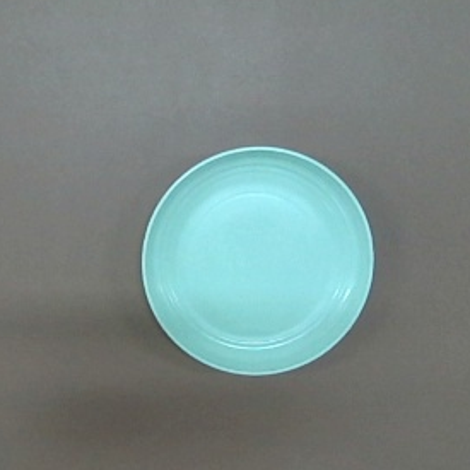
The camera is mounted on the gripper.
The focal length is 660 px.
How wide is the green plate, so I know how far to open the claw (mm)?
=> 196
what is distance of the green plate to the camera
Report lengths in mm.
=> 584
